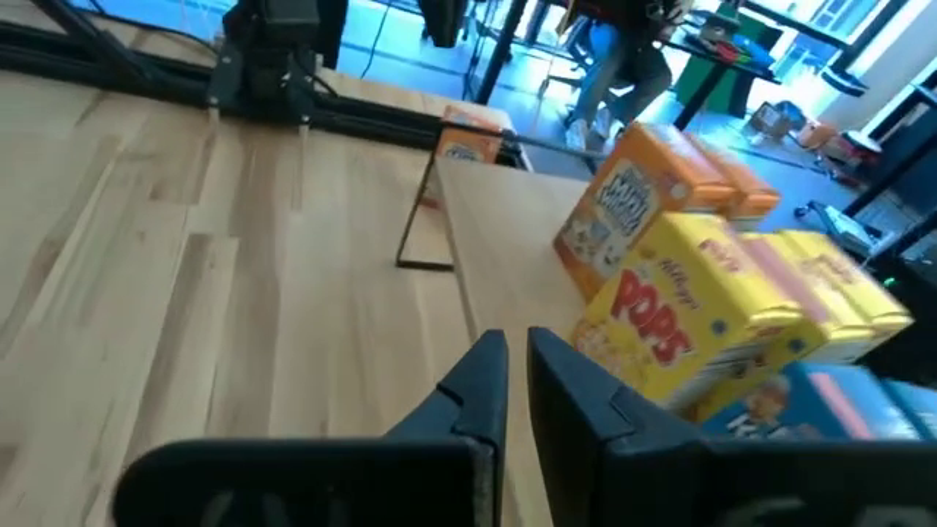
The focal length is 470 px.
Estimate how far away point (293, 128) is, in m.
0.64
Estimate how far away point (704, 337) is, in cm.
22.1
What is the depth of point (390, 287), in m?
0.50
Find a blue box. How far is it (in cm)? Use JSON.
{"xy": [822, 401], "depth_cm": 18.0}
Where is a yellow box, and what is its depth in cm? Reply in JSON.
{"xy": [688, 312], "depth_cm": 23.0}
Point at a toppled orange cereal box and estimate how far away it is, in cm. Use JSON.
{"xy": [655, 176], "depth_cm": 30.3}
